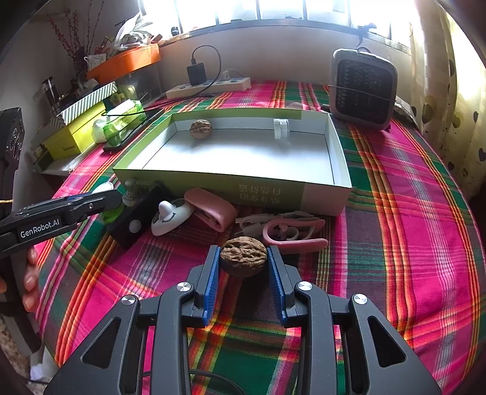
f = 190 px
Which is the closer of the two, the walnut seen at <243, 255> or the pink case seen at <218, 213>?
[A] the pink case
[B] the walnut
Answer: [B] the walnut
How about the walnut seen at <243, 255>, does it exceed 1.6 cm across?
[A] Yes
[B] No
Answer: [A] Yes
